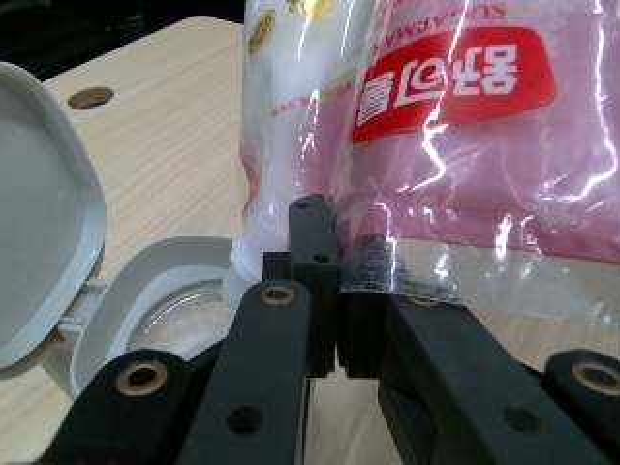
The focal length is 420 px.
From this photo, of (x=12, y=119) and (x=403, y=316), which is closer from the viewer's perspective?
(x=403, y=316)

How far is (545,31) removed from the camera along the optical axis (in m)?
0.079

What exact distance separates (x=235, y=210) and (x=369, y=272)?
0.252 m

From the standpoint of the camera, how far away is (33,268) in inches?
5.27

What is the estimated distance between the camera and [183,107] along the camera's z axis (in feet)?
1.418

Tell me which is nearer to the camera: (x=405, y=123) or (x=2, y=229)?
(x=405, y=123)

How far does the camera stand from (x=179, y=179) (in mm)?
350

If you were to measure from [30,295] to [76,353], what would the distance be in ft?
0.083

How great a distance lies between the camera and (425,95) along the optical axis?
0.085 meters

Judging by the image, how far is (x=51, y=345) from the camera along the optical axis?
0.138 meters

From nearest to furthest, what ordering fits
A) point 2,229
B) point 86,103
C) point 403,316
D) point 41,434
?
1. point 403,316
2. point 2,229
3. point 41,434
4. point 86,103

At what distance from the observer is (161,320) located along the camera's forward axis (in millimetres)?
163

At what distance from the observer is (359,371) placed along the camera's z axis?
8.7 centimetres

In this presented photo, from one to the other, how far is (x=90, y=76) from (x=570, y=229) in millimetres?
541

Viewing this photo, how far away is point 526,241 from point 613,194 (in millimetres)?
16

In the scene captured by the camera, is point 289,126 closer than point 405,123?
No

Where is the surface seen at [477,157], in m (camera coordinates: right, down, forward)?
(0.032, -0.014, 0.080)

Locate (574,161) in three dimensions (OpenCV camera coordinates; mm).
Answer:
(48, -13, 77)

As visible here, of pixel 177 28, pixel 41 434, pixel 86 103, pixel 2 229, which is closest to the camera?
pixel 2 229

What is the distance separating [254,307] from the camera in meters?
0.072

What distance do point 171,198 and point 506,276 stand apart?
0.977 ft

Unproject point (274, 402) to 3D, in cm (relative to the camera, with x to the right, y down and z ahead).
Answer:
(-0.5, 2.2, 5.3)

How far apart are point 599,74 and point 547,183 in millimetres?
22
